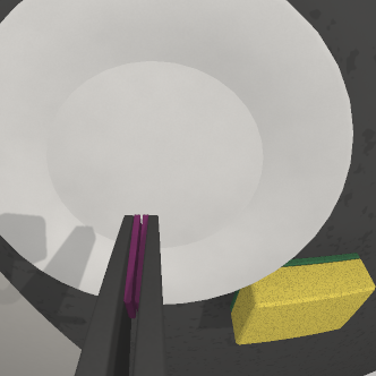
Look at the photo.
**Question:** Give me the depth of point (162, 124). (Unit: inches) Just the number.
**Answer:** 5

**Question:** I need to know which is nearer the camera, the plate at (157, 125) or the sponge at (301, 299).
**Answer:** plate

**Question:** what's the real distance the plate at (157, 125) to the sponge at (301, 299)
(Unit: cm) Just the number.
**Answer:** 15

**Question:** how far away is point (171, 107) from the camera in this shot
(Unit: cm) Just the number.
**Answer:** 13

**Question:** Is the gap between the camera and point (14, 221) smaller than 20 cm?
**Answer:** yes

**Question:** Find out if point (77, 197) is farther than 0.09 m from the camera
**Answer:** yes

